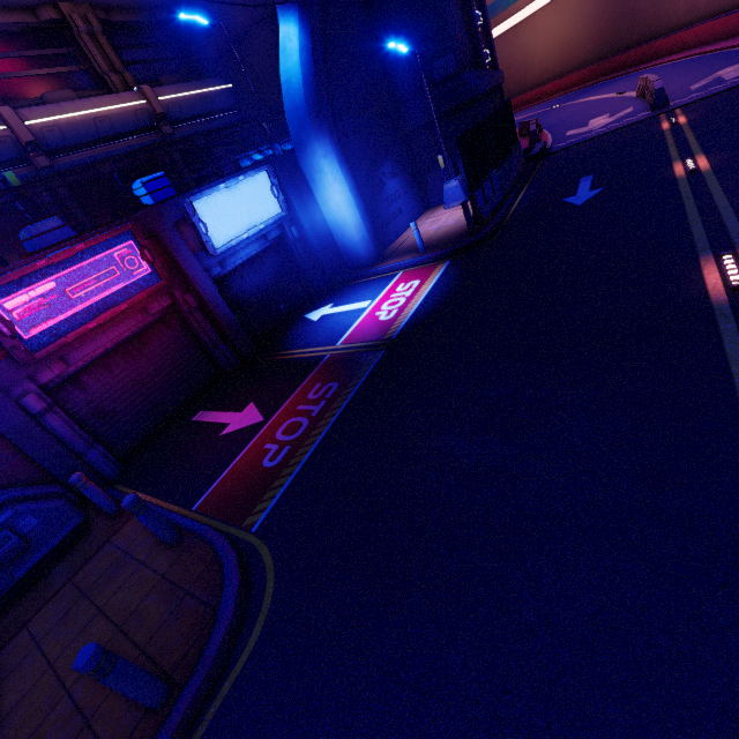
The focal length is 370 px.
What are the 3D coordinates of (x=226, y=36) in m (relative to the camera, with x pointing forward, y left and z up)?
(15.55, 6.00, 14.02)

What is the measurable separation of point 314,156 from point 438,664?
44.6 feet

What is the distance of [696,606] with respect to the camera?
289 centimetres

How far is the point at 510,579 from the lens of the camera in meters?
3.60

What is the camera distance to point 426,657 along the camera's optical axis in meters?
3.36

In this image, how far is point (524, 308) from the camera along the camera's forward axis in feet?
24.6

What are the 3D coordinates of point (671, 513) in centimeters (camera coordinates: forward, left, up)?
(348, -285, -136)

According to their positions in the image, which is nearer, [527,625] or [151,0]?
[527,625]

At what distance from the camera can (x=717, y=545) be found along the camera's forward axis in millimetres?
3146

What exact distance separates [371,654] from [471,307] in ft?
22.4

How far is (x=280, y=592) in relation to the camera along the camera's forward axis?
4.53m

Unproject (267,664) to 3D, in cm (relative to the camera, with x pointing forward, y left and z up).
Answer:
(390, 108, -311)

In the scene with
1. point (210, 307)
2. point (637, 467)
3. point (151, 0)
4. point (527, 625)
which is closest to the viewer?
point (527, 625)

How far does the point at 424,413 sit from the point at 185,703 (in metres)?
4.51

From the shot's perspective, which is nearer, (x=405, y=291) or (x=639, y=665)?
(x=639, y=665)

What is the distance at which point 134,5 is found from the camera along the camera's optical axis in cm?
1515

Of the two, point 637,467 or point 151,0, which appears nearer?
point 637,467

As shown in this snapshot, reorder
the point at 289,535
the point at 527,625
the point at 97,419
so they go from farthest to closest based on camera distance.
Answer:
the point at 97,419 → the point at 289,535 → the point at 527,625

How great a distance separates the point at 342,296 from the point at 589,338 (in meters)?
8.86

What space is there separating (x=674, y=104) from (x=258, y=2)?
17.9m

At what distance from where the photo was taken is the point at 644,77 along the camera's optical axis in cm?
1930

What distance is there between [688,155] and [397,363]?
10.7 meters

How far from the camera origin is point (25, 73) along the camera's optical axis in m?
12.6
